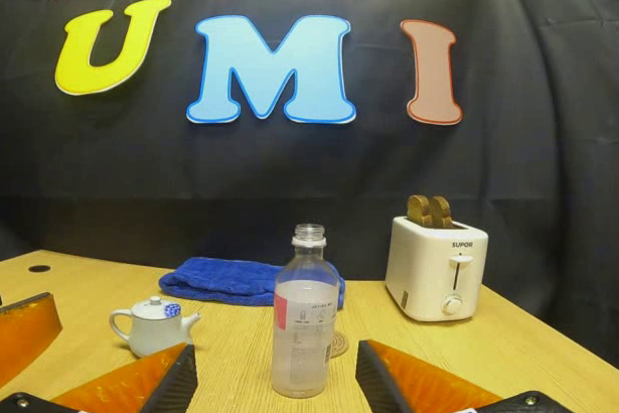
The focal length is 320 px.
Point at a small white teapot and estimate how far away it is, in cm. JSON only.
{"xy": [158, 331], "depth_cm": 31.2}
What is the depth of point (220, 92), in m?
0.62
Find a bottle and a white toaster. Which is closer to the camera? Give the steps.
Bottle: at (306, 294), depth ≈ 25.1 cm
White toaster: at (436, 254), depth ≈ 41.1 cm
Depths: 25.1 < 41.1
Closer to the camera: bottle
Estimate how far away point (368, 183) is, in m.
0.65
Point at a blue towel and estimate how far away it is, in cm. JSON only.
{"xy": [212, 279], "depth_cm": 54.5}
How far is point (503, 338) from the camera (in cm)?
34.1
